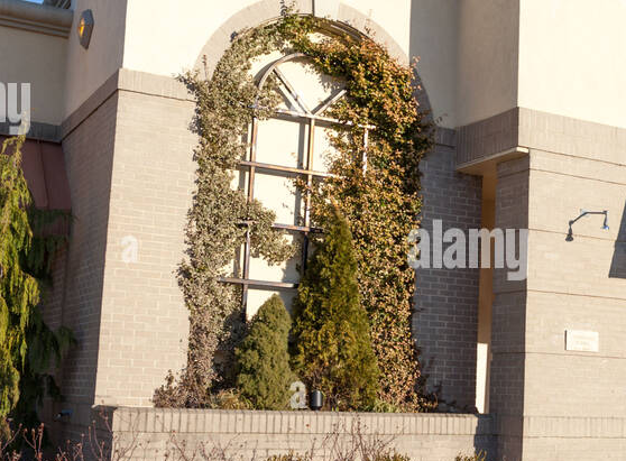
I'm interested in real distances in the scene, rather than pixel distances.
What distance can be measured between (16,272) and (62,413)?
5.98 feet

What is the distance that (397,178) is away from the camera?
13.3m

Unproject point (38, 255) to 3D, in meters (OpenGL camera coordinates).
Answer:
(-3.43, -0.34, -13.15)

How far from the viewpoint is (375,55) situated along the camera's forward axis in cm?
1342

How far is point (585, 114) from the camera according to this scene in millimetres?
12649

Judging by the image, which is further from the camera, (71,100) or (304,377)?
(71,100)

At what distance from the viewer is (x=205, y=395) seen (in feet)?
38.9

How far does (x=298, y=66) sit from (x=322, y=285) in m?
3.07

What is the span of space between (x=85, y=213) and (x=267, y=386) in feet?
11.1

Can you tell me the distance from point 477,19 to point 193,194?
460 centimetres

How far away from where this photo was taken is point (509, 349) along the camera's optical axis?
39.4ft

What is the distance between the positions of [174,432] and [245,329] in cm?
204

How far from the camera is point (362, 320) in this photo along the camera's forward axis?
40.6 ft

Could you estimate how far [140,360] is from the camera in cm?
1175

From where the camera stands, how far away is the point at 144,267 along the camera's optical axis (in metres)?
12.0

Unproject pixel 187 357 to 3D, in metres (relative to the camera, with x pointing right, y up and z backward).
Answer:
(-1.47, -1.53, -12.00)

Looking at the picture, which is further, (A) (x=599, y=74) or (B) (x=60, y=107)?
(B) (x=60, y=107)

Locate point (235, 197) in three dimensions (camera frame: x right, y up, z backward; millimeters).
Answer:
(-938, 391, -12499)

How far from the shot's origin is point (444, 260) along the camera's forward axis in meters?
13.4

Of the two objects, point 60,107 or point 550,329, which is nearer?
point 550,329

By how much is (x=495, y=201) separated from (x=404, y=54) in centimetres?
238
